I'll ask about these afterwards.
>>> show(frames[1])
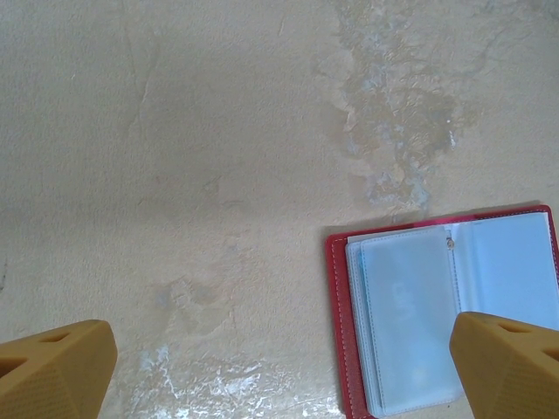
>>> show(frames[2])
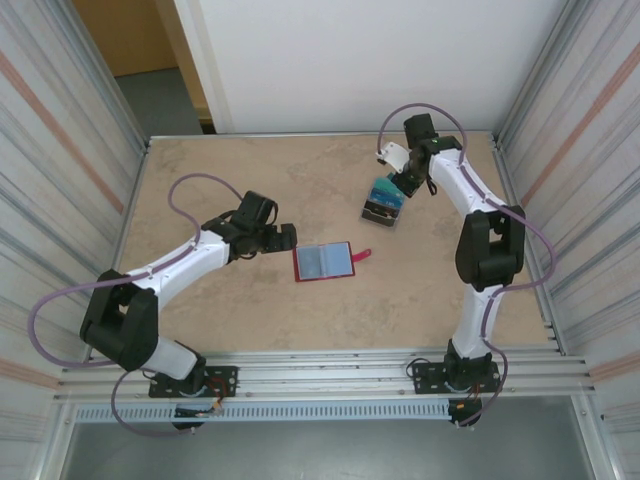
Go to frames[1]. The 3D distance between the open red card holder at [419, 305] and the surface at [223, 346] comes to 11.1 cm.
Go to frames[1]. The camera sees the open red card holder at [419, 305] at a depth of 19.1 cm.
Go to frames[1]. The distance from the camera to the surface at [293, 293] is 18.8 cm.
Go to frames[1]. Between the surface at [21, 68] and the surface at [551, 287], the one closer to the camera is the surface at [21, 68].
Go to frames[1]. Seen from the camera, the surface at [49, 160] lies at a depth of 16.6 cm.
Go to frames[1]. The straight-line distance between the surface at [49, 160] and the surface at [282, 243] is 12.5 cm.
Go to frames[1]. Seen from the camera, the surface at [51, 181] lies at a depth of 16.6 cm.
